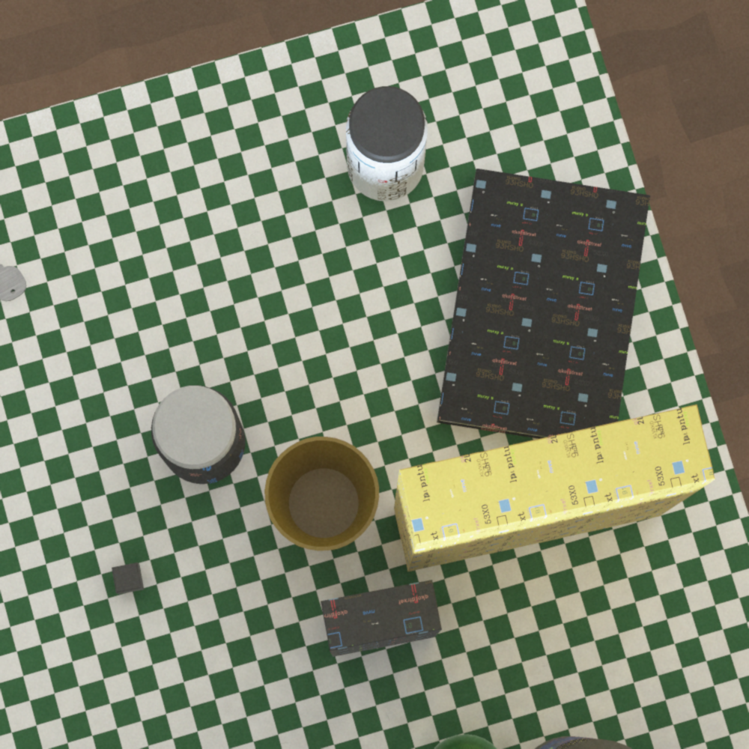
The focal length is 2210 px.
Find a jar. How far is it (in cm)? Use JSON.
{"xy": [386, 143], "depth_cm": 170.6}
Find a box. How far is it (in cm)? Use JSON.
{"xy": [381, 618], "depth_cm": 161.9}
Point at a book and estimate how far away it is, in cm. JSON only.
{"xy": [543, 306], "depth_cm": 180.4}
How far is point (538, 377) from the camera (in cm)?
179.5
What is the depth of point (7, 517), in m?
1.797
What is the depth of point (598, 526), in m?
1.750
